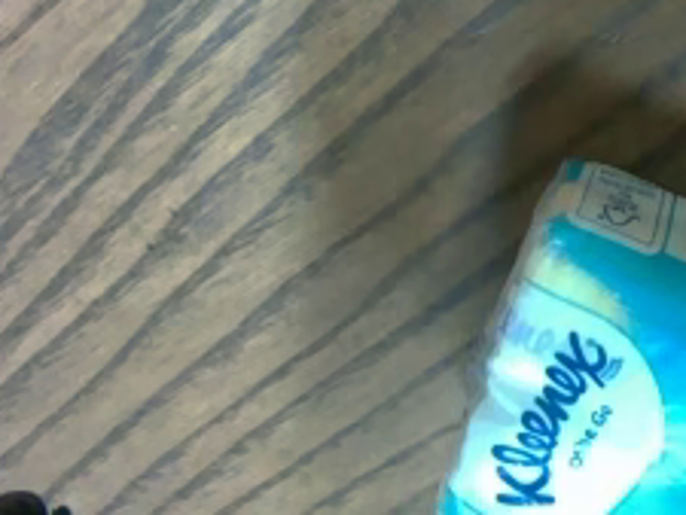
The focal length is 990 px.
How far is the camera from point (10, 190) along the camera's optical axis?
0.182m

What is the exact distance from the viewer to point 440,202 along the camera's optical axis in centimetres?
15.3

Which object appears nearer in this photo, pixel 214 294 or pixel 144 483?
pixel 214 294

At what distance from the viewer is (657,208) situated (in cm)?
12.7

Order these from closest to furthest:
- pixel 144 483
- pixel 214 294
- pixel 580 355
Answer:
pixel 580 355 < pixel 214 294 < pixel 144 483

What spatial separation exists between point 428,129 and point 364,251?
0.024 metres

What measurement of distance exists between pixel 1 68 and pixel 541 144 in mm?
87

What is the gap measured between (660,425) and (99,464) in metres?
0.118

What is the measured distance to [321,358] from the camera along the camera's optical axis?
0.573 ft

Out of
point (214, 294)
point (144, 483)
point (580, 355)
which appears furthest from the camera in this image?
point (144, 483)

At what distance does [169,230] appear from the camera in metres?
0.174

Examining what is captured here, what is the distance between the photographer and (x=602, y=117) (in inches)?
5.40

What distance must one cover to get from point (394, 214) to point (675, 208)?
0.046m

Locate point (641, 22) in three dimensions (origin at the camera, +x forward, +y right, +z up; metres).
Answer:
(0.129, 0.041, 0.032)

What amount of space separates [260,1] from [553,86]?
0.147 feet

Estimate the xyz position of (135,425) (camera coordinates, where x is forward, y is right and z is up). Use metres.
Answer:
(0.197, -0.036, -0.030)

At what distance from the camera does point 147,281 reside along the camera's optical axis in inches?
7.10

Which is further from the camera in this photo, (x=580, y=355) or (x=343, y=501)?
(x=343, y=501)

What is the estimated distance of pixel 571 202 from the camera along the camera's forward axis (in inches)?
4.94

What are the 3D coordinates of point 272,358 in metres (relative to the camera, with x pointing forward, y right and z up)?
(0.178, -0.011, -0.017)

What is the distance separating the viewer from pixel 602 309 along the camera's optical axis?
0.400 ft

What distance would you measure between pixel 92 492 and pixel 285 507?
3.9 centimetres
